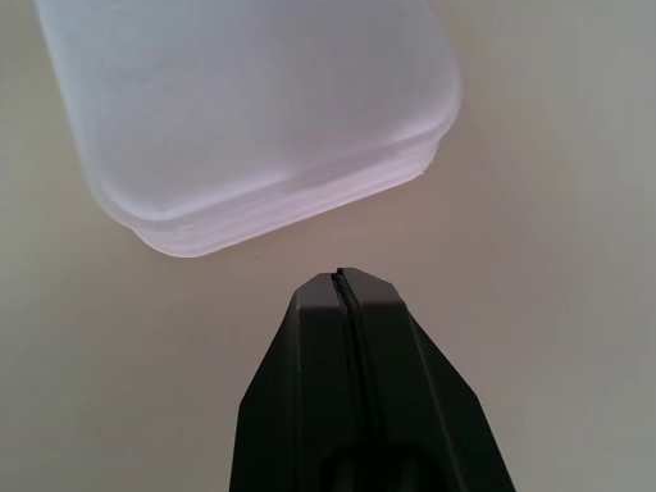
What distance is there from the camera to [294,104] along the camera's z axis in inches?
4.11

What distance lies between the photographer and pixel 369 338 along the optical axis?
0.066 metres

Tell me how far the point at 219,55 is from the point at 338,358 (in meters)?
0.072

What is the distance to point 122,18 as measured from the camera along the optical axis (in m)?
0.104

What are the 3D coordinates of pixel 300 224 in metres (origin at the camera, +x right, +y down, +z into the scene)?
(-0.007, -0.006, 0.132)

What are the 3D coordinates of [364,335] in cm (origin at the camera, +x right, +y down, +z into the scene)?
(0.5, 1.2, 6.7)

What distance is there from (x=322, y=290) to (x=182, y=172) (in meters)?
0.040

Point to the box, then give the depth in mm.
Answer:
(242,77), 104 mm

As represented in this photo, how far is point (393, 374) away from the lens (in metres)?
0.062

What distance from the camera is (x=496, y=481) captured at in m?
0.056

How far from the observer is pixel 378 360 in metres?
0.063

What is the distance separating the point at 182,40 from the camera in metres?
0.104

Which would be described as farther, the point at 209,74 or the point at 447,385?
the point at 209,74

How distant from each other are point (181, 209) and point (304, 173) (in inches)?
1.02

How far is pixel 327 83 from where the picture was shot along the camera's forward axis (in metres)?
0.106

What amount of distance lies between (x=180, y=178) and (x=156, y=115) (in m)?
0.015

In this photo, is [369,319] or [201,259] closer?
[369,319]
